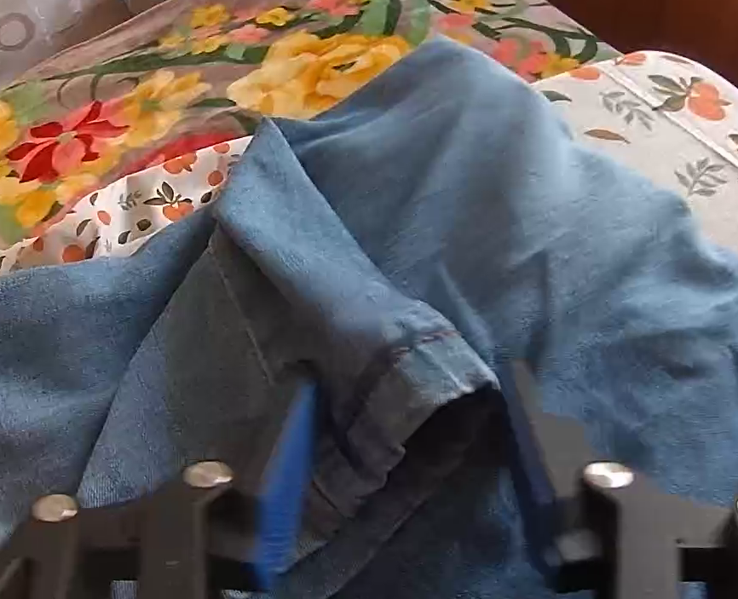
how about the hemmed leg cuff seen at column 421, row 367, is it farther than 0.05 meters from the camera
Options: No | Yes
Yes
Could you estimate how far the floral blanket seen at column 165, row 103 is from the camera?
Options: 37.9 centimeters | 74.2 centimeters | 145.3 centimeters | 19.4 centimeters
74.2 centimeters
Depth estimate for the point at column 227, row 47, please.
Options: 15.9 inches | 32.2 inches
32.2 inches
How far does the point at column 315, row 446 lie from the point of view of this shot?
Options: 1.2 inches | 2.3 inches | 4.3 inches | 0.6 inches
4.3 inches
